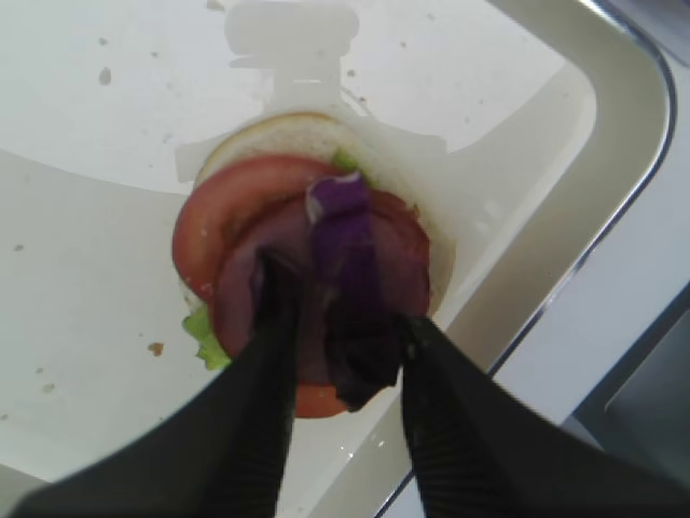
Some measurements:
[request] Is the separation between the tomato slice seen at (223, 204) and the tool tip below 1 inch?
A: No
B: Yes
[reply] A
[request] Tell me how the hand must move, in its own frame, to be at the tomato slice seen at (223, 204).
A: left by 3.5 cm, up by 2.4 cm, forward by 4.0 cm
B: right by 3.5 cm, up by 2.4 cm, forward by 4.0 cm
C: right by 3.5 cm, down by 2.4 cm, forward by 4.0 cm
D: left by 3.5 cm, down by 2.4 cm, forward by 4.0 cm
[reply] A
